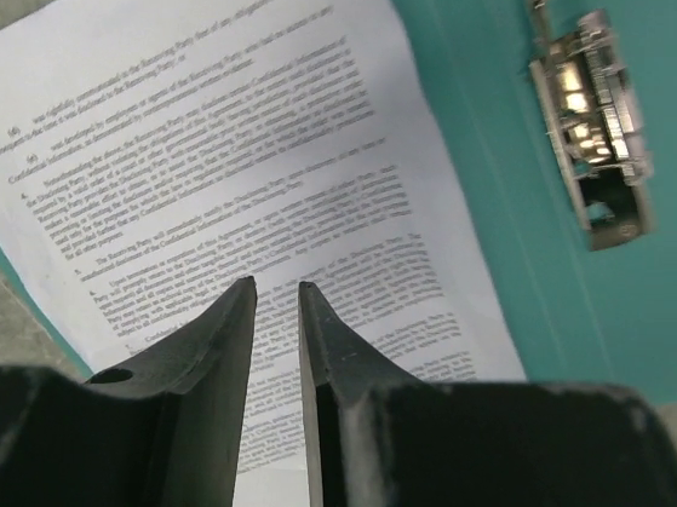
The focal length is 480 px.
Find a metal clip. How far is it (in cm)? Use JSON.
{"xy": [579, 70], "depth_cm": 19.3}
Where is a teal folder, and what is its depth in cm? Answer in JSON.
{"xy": [590, 315], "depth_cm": 23.3}
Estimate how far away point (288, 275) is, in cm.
23.1
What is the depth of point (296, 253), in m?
0.227
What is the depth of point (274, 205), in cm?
21.9
